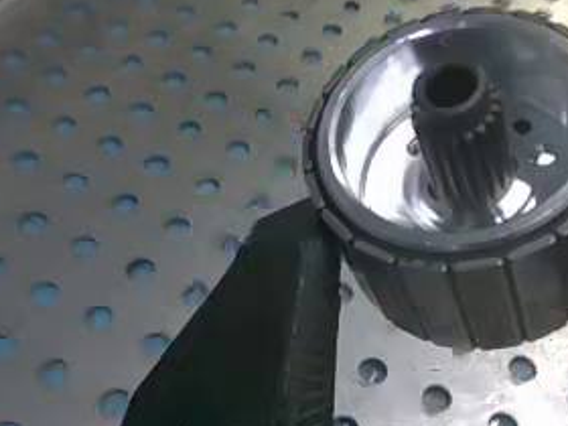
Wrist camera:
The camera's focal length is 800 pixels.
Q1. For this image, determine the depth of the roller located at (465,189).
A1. The roller located at (465,189) sits about 0.092 metres away.

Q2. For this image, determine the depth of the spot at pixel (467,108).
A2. The spot at pixel (467,108) sits about 0.085 metres away.

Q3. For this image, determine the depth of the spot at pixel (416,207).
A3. The spot at pixel (416,207) sits about 0.097 metres away.

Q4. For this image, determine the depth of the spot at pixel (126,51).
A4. The spot at pixel (126,51) sits about 0.233 metres away.

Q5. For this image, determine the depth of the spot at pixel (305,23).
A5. The spot at pixel (305,23) sits about 0.243 metres away.

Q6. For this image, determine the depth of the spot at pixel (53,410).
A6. The spot at pixel (53,410) sits about 0.165 metres away.

